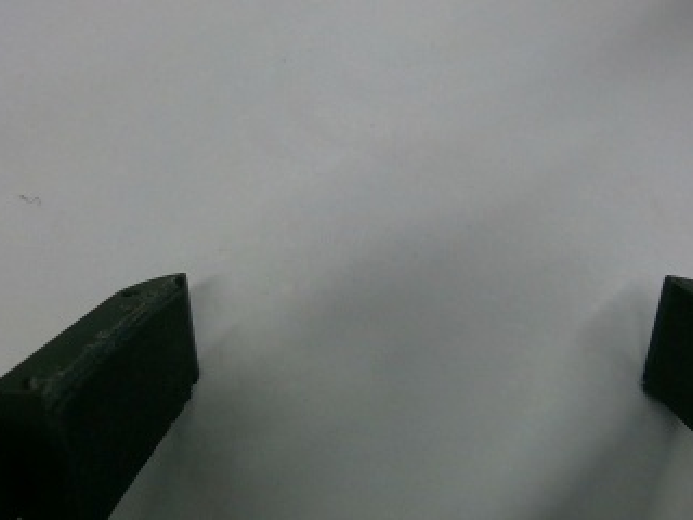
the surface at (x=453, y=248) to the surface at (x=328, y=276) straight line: 3 cm
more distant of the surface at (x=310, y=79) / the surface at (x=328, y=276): the surface at (x=310, y=79)
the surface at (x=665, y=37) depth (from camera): 13 cm
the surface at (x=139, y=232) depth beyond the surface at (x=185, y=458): 2 cm
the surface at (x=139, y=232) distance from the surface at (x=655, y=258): 12 cm
